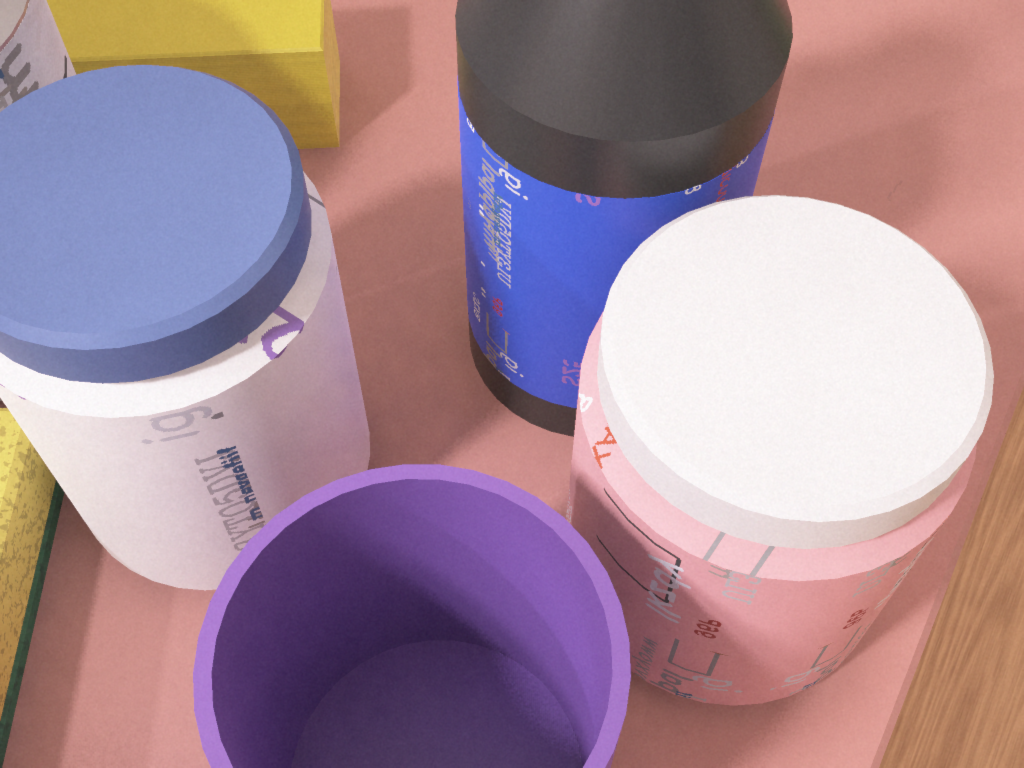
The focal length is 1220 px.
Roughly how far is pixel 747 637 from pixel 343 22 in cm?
25.6

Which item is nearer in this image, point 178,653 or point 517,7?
point 517,7

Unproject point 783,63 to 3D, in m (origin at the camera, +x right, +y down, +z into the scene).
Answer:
(0.053, -0.062, 0.236)

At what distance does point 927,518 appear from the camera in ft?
0.724

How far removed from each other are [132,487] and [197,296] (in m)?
0.055

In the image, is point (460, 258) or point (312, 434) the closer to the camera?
point (312, 434)

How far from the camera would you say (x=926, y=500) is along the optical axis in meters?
0.210

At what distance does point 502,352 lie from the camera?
0.306 metres

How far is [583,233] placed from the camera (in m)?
0.250

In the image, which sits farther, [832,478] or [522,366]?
[522,366]

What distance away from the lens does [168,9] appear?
1.143ft

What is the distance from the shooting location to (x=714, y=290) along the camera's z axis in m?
0.225

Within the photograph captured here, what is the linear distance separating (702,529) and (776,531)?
1.5cm

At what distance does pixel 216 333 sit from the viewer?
0.217 meters

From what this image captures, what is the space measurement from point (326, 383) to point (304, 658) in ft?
0.190

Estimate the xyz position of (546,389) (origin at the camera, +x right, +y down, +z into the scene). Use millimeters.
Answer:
(9, 1, 306)

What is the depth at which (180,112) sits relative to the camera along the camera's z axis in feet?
0.772

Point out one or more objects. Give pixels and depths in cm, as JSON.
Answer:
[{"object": "jar", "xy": [172, 314], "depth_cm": 21.0}]
